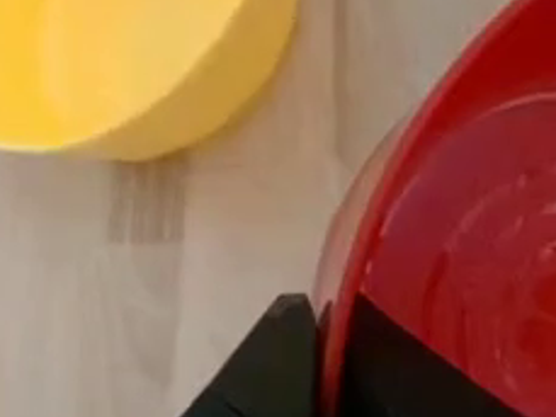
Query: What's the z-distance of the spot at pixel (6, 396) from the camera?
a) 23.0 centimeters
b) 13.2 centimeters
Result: a
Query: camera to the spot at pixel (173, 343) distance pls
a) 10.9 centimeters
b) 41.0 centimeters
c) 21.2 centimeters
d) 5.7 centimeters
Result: c
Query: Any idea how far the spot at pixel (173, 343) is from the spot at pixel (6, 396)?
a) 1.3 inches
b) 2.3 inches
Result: b
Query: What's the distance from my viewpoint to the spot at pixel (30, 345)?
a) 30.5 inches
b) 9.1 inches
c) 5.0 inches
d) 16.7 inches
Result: b
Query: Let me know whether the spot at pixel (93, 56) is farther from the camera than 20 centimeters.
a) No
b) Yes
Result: b
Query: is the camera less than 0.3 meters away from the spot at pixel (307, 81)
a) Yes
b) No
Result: a
